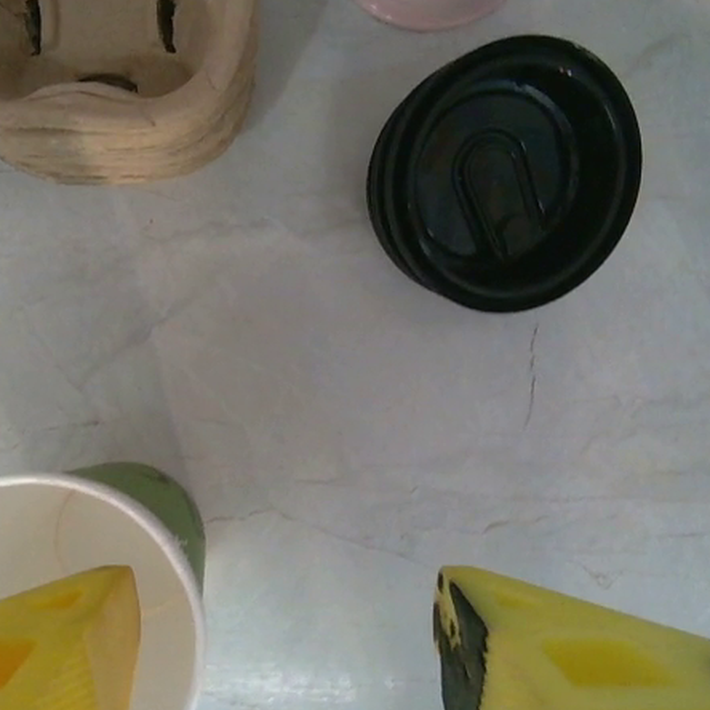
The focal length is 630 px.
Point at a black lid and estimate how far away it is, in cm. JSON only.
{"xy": [504, 171], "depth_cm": 22.5}
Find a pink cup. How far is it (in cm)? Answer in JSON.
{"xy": [427, 3], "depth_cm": 26.5}
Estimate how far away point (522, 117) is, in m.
0.224
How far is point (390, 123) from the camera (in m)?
0.222
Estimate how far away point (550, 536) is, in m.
0.266
